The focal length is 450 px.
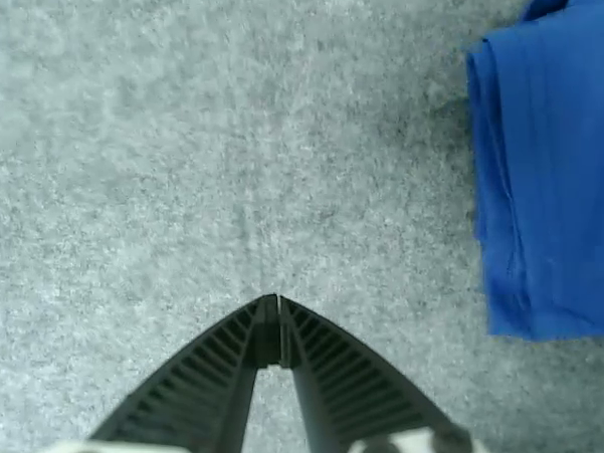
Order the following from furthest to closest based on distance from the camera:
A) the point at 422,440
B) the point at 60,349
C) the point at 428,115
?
the point at 60,349, the point at 428,115, the point at 422,440

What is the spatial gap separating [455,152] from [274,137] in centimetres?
8.7

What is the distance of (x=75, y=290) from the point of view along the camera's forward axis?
0.244 metres

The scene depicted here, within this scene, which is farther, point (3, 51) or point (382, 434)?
point (3, 51)

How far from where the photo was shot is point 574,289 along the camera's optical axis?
0.195 m

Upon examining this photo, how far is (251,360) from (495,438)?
0.179m

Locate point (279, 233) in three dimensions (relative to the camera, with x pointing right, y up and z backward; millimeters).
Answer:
(-11, -4, -228)

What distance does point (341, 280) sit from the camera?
0.747 feet

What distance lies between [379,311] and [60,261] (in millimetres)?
170

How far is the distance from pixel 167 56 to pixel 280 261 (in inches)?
4.50

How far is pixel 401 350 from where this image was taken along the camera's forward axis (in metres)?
0.230

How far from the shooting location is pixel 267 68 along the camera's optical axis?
8.57 inches

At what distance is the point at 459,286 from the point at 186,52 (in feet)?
0.574

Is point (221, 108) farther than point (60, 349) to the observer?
No

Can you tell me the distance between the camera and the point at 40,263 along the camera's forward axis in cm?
24.4

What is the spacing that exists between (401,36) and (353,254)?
10.5 centimetres

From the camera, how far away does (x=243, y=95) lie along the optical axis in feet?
0.723

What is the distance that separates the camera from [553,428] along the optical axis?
0.742 feet

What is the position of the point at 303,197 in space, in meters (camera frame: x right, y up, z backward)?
(0.000, 0.014, -0.224)

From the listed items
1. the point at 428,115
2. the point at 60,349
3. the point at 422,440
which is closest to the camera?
the point at 422,440

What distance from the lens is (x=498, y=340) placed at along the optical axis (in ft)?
0.736

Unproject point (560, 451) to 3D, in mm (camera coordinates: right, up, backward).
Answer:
(130, -114, -227)
